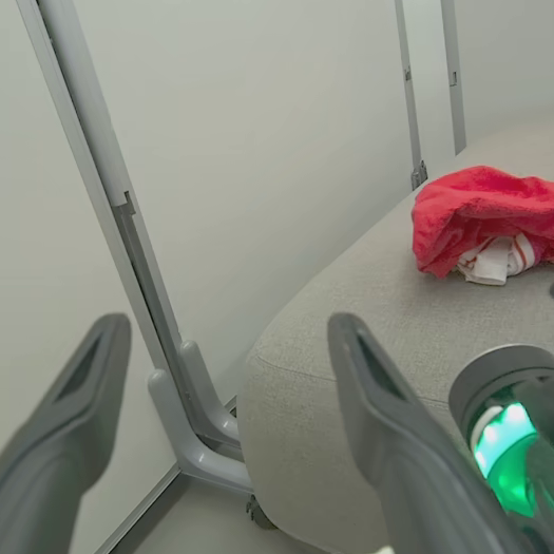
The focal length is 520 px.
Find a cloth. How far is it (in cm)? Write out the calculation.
Pixel: (482, 205)
Edges: (508, 275), (520, 177)
Span in pixels = √((520 - 508)² + (275 - 177)²) = 99 px
Actual span ≈ 9.4 cm
Depth = focal length · actual span / span in pixels = 520 · 9.4 / 99 = 49.4 cm
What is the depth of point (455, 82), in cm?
126.6
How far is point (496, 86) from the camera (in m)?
1.201
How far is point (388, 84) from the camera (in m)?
1.365
